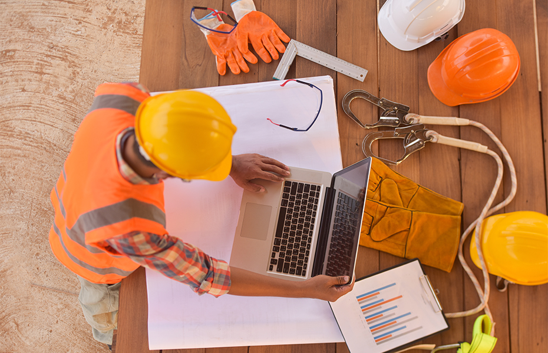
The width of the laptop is 31 centimetres.
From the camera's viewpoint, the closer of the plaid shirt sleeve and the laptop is the plaid shirt sleeve.
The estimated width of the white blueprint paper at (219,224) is 62 centimetres.
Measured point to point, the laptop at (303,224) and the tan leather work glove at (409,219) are 33 centimetres apart.
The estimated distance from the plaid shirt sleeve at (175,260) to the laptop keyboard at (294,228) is 39 centimetres.
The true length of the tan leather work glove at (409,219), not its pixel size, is 34 centimetres.
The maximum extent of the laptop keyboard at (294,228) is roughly 28 centimetres.
